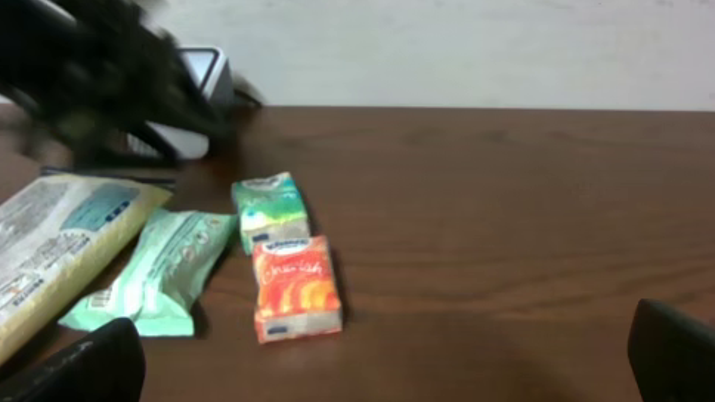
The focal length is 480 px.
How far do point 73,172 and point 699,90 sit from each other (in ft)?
2.24

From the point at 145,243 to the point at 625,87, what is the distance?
21.63 inches

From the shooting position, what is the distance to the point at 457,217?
0.41 metres

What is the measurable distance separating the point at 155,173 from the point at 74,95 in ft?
0.74

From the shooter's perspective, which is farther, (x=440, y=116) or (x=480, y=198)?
(x=440, y=116)

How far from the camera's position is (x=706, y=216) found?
0.40m

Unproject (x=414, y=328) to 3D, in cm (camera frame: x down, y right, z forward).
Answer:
(8.2, 3.7, 31.1)

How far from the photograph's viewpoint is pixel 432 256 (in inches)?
14.50

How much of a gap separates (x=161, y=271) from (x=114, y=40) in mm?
141

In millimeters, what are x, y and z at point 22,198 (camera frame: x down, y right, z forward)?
(-2, -270, 393)

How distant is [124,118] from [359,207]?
0.20 meters

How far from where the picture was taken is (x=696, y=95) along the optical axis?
1.833 ft

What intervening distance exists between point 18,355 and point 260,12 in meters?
0.42

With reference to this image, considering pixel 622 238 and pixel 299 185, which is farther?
pixel 299 185

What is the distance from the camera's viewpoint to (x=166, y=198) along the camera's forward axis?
16.20 inches

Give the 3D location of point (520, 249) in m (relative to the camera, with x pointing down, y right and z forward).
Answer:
(0.037, 0.127, 0.370)

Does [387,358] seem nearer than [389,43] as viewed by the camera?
Yes

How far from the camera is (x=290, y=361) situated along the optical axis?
294mm

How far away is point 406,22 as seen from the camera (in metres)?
0.55

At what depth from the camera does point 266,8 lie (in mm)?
555

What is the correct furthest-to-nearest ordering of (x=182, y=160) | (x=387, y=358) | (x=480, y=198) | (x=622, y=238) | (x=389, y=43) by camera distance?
(x=389, y=43) > (x=182, y=160) > (x=480, y=198) > (x=622, y=238) > (x=387, y=358)

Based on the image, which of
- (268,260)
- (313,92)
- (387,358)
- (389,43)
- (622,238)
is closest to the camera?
(387,358)

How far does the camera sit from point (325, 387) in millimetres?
278
